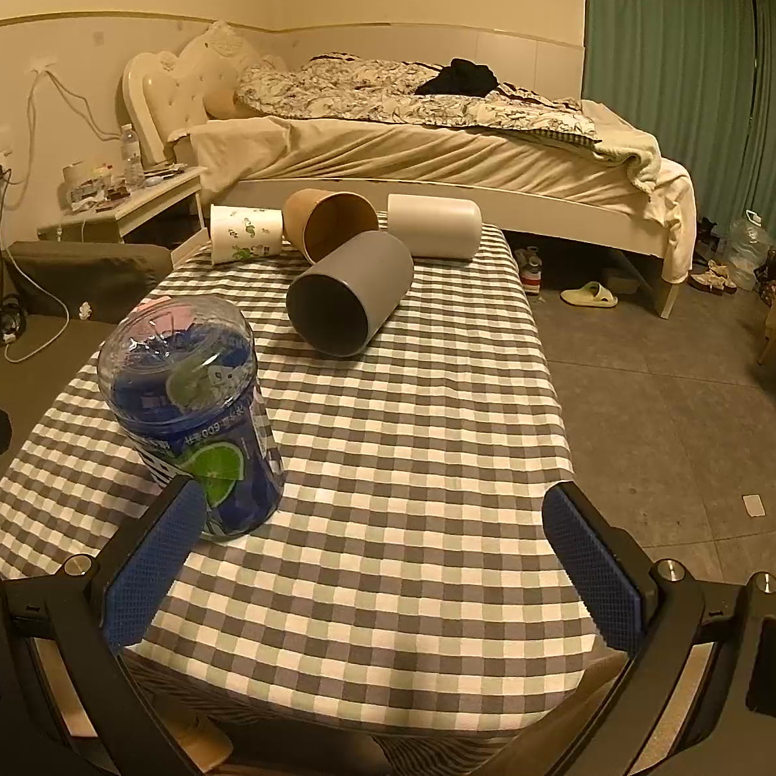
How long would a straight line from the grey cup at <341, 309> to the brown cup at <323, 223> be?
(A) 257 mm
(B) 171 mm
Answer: B
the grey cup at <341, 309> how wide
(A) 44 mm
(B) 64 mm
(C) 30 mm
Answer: B
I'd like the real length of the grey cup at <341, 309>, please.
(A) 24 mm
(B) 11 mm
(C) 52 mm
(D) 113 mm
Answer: D
